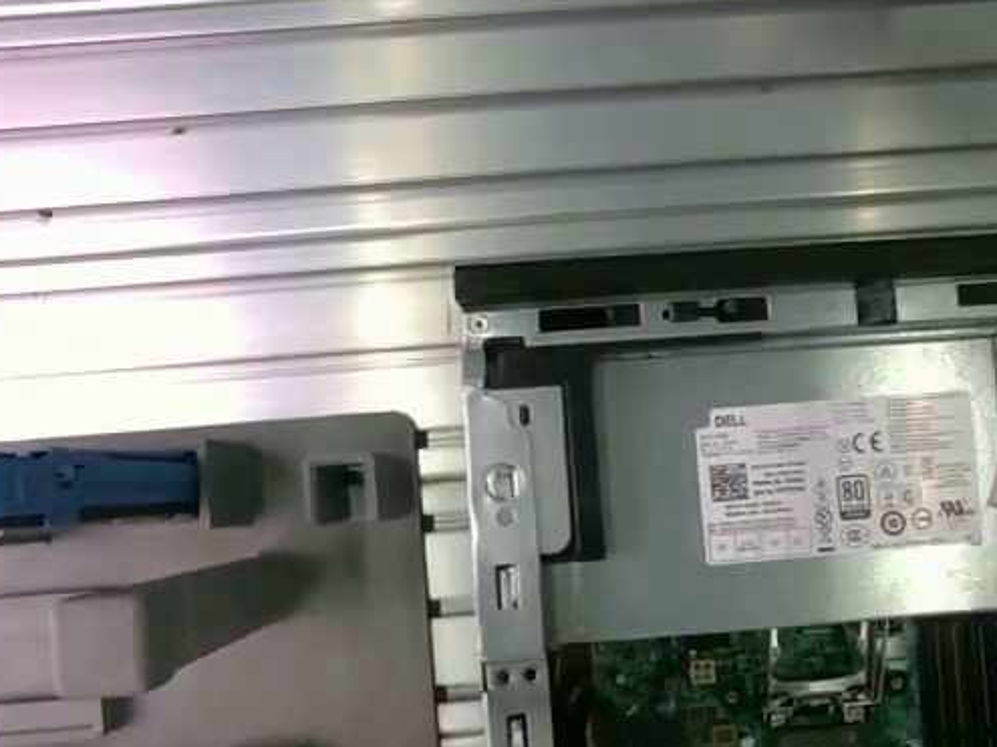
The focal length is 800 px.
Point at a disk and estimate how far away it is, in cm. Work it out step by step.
Position in the image: (73, 488)
Edge pixels: (70, 447), (70, 526)
Span in the image = 526 - 447 = 79 px
Actual span ~ 2.5 cm
Depth = focal length * actual span / span in the image = 800 * 2.5 / 79 = 25.3 cm
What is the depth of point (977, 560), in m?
0.22
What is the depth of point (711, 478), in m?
0.22
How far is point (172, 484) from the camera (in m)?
0.31
